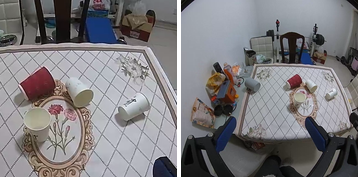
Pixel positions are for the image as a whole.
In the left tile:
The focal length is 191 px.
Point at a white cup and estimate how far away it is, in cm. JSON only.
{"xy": [80, 92], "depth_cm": 58.6}
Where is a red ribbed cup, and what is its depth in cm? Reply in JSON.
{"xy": [38, 86], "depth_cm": 61.1}
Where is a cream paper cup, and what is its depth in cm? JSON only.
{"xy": [37, 124], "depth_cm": 49.3}
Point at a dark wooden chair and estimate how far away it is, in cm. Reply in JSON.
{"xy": [63, 8], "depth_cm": 127.8}
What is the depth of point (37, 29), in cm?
226.4
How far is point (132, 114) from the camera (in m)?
0.58
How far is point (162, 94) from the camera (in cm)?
69.1
